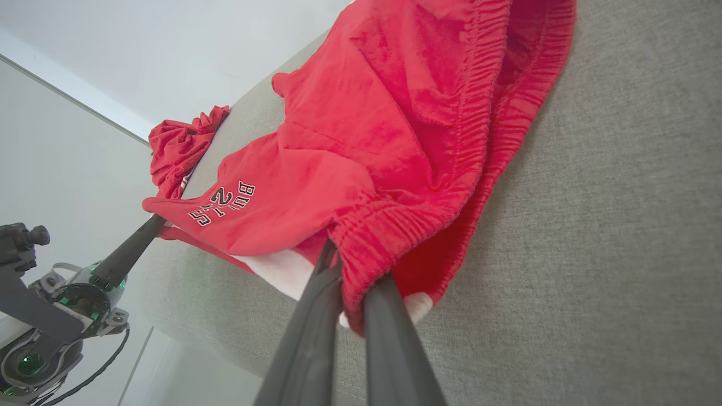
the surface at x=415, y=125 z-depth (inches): 6.8
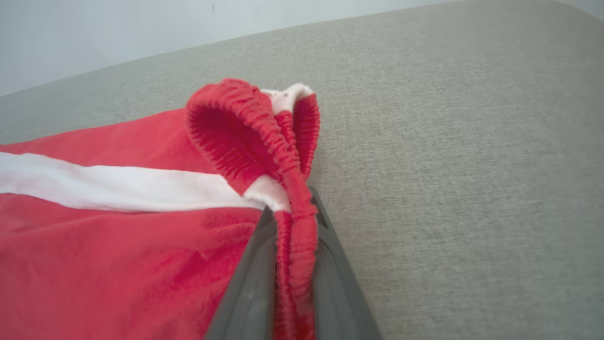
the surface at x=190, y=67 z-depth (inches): 10.2
